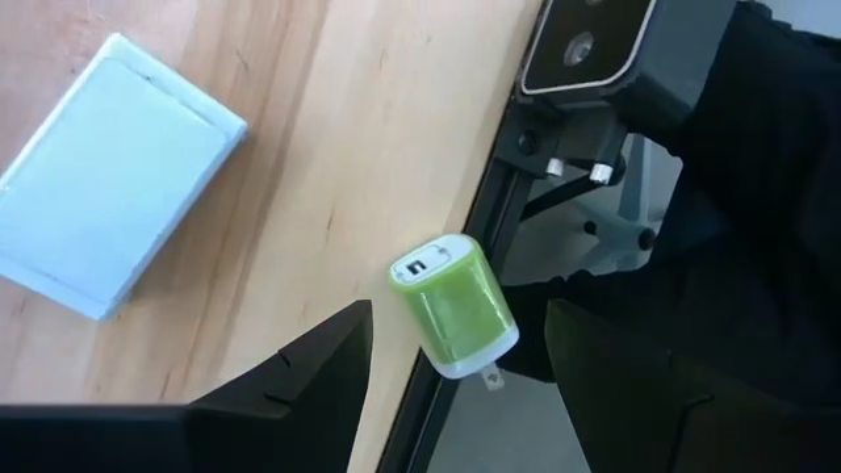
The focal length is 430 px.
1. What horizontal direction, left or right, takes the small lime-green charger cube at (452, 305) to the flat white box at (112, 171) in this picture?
left
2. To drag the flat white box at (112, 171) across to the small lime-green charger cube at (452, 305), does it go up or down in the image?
down
